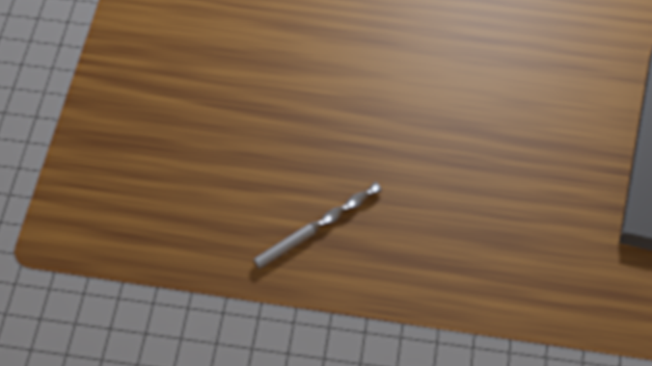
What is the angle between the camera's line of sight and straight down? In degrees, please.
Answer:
37°
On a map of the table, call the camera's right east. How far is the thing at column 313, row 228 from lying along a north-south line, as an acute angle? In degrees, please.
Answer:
50°
